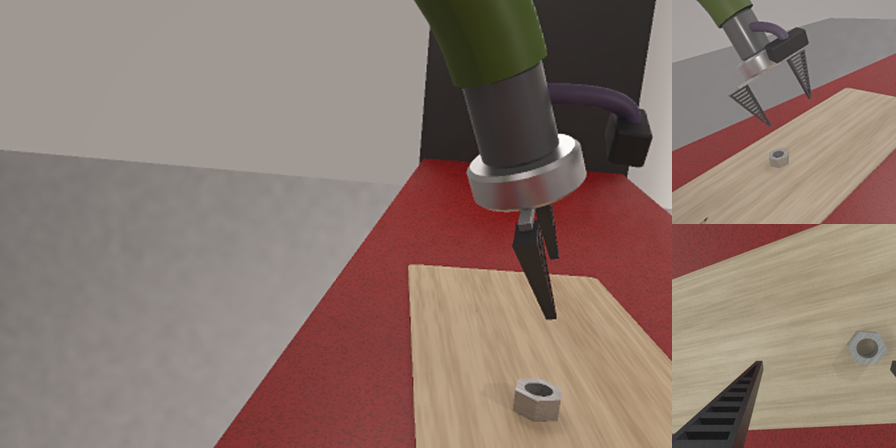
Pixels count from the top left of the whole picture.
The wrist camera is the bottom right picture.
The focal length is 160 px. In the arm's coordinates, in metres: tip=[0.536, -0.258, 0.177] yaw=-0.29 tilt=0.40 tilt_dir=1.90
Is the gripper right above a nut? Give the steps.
Nut: at (871, 355)
Going straight down, the gripper lands at: (830, 342)
Error right in the image ≈ 0.042 m
Error up in the image ≈ -0.011 m
Image right, in the arm's axes = (cos(yaw), sin(yaw)) = (cos(-0.29), sin(-0.29)) = (0.958, -0.286)
Image up, in the arm's axes = (-sin(yaw), cos(yaw)) = (0.286, 0.958)
Move = error right * image right + error up * image up = 0.042 * (0.958, -0.286) + (-0.011) * (0.286, 0.958) = (0.037, -0.023) m
New position = tip + move = (0.536, -0.258) + (0.037, -0.023) = (0.573, -0.281) m
Distance to move = sqrt(0.037^2 + (-0.023)^2) = 0.044 m
Lined up (within 0.02 m)? 0.044 >= 0.02, so no
